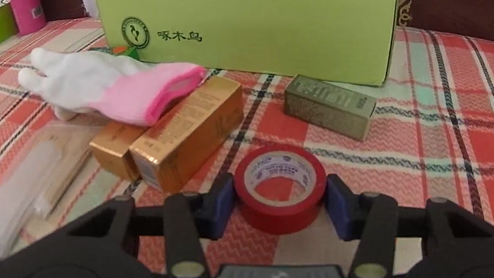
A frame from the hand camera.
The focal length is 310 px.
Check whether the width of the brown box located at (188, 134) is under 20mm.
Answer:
No
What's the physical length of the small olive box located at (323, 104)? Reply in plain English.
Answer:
Looks like 61mm.
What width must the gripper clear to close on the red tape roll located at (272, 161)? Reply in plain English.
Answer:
I'd say 38mm.
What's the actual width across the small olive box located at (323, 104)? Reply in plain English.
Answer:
30mm or so.
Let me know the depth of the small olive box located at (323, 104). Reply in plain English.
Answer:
Roughly 203mm.
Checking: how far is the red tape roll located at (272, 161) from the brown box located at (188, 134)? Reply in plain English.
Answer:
Close to 50mm.
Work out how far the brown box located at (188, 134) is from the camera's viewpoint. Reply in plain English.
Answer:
164mm.
